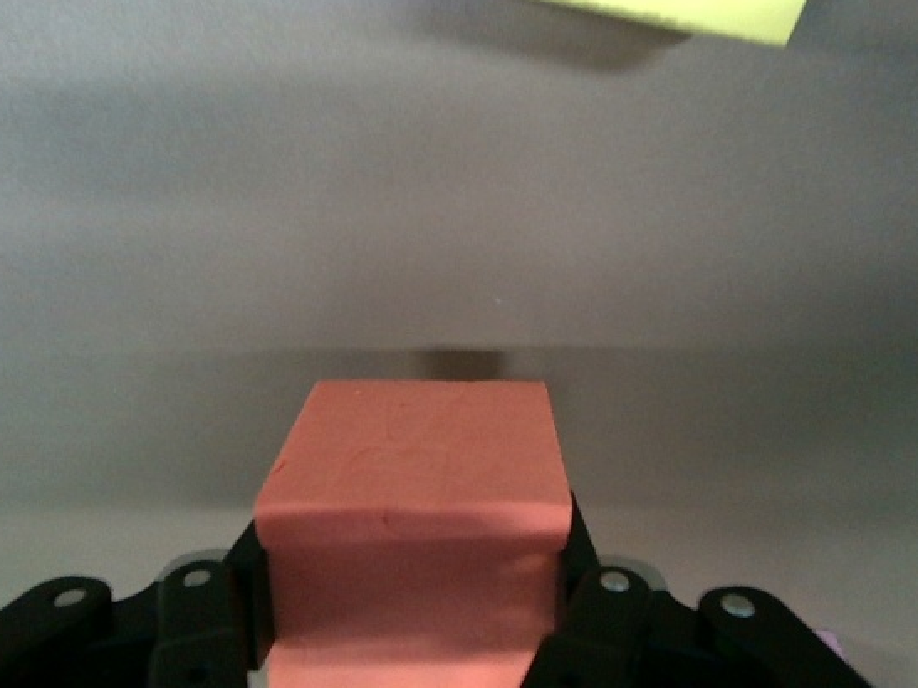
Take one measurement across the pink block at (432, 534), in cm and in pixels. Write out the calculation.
Actual size ~ 5.9 cm
Opposite edges: (259, 534), (566, 534)
Size in pixels = 566 - 259 = 307 px
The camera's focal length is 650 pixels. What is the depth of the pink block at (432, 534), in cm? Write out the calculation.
Distance = focal length * actual size / size in pixels = 650 * 5.9 / 307 = 12.5 cm
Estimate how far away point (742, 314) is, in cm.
19.7
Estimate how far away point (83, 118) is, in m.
0.183
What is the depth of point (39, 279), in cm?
20.4
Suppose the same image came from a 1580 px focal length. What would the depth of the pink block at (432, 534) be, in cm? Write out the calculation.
Distance = focal length * actual size / size in pixels = 1580 * 5.9 / 307 = 30.4 cm
